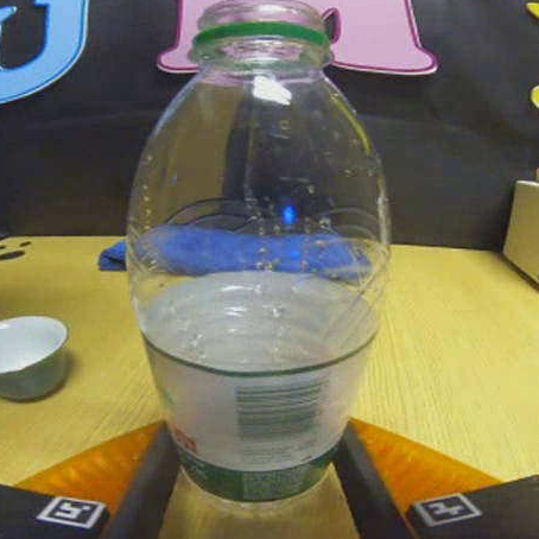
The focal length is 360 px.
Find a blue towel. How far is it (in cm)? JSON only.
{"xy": [197, 249], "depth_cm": 7.6}
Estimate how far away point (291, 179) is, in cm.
7.0
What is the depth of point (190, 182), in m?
0.07
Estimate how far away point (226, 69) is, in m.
0.07
